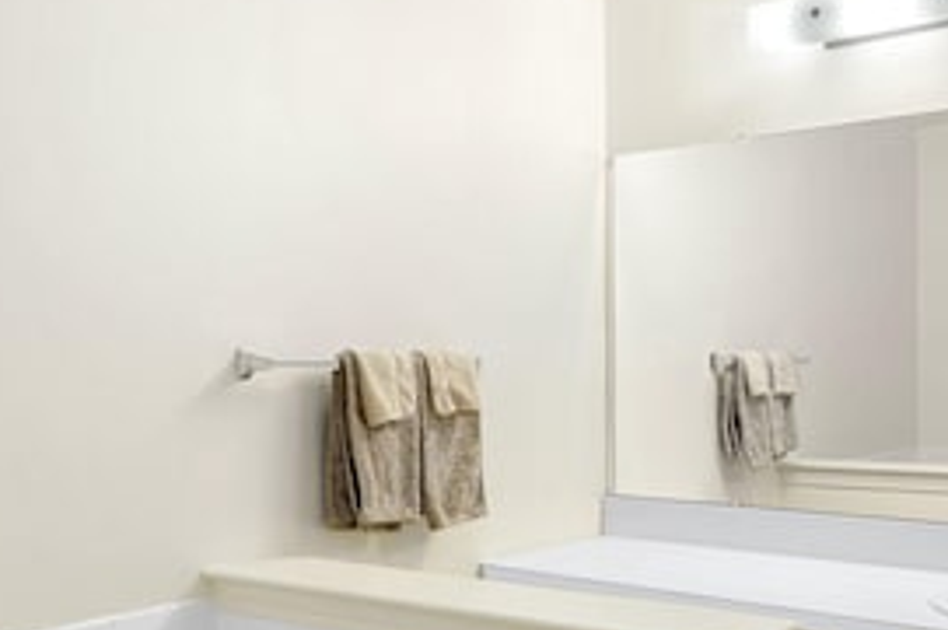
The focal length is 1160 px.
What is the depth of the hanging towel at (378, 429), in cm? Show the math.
Opposite edges: (370, 352), (369, 530)
Physical span ≈ 35.5 cm
Apparent span = √((370 - 369)² + (530 - 352)²) = 178 px
Distance = focal length · physical span / apparent span = 1160 · 35.5 / 178 = 231.3 cm
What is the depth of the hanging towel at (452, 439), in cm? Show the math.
Opposite edges: (448, 352), (454, 526)
Physical span ≈ 37.8 cm
Apparent span = √((454 - 448)² + (526 - 352)²) = 174 px
Distance = focal length · physical span / apparent span = 1160 · 37.8 / 174 = 252.0 cm
